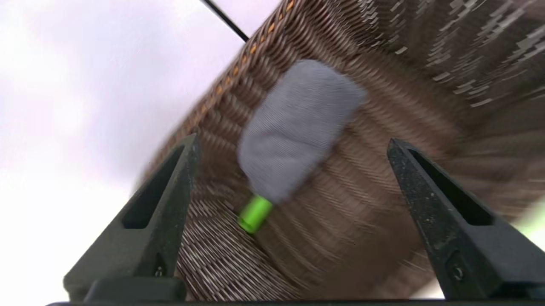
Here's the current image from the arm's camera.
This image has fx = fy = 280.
Operator: Does the spot at (163, 236) lie beyond 37 mm of the camera?
Robot: yes
Operator: Is the gap between the camera and the grey rolled cloth at pixel (298, 127) smaller than 100 mm?
Robot: no
Operator: Give the depth of the spot at (130, 91) relative to the camera. (in millimetres)
Robot: It's roughly 358 mm from the lens.
